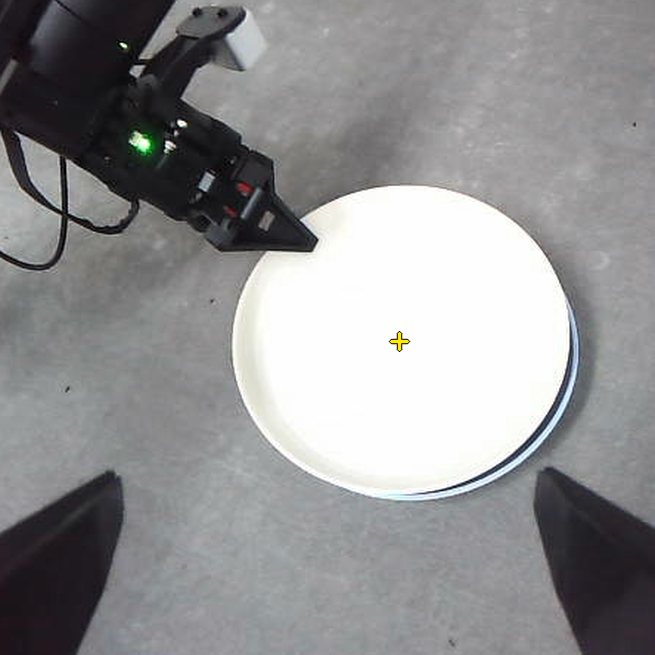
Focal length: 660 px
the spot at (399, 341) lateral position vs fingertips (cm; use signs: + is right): 4.6
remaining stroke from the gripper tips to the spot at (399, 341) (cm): 29.8
